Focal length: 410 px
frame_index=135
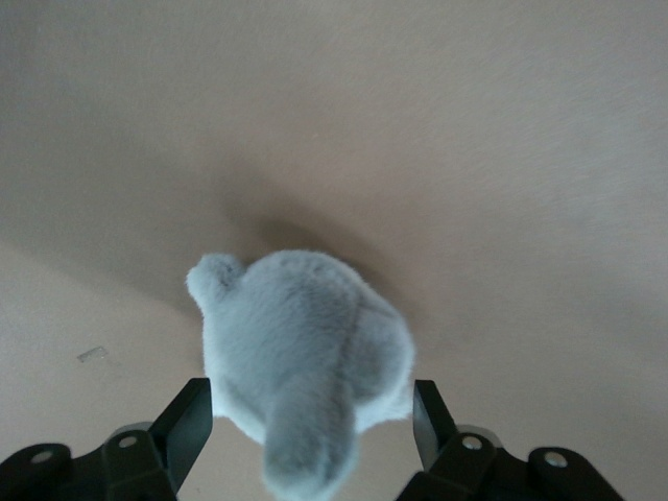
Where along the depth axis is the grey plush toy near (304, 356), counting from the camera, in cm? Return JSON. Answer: {"answer_cm": 13.5}
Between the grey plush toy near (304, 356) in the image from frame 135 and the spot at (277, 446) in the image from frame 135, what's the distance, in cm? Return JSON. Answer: {"answer_cm": 2.9}
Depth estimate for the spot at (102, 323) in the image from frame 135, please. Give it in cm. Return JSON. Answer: {"answer_cm": 21.7}
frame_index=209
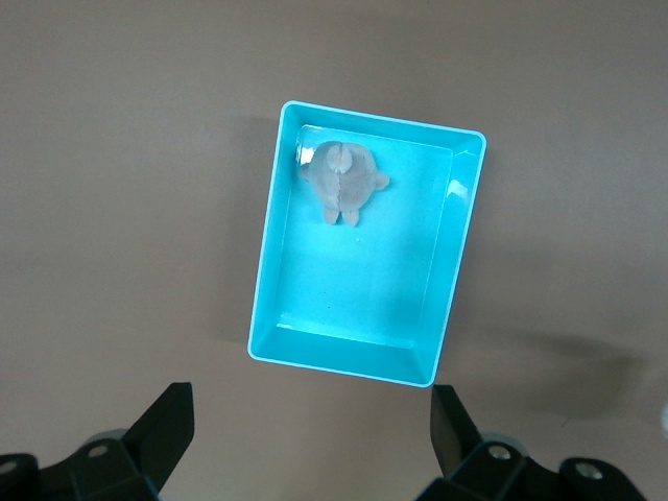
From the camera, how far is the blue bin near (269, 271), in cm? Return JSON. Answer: {"answer_cm": 54.7}
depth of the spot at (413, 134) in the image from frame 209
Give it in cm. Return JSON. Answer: {"answer_cm": 52.2}
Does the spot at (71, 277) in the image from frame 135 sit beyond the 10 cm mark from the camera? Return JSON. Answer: {"answer": true}
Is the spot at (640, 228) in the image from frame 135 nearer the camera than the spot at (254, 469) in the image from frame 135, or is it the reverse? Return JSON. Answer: {"answer": "spot at (640, 228) in the image from frame 135"}
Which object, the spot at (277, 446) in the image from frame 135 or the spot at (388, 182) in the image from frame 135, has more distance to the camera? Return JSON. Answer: {"answer": "spot at (388, 182) in the image from frame 135"}
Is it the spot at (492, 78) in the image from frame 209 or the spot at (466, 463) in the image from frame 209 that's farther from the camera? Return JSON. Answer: {"answer": "spot at (492, 78) in the image from frame 209"}
